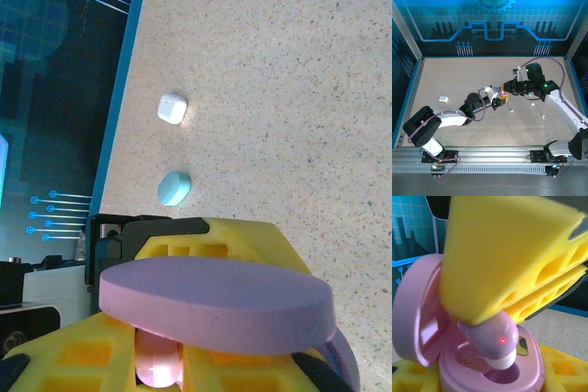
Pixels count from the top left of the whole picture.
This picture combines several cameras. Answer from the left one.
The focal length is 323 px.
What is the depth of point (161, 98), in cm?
52.5
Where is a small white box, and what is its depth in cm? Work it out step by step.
Location: (172, 108)
Edge pixels: (167, 122), (176, 95)
Apparent size = √((176 - 167)² + (122 - 95)²) = 28 px
Actual size ≈ 4.4 cm
Distance = focal length · actual size / apparent size = 323 · 4.4 / 28 = 50.8 cm
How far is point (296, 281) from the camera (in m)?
0.07
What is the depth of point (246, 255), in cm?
10.3
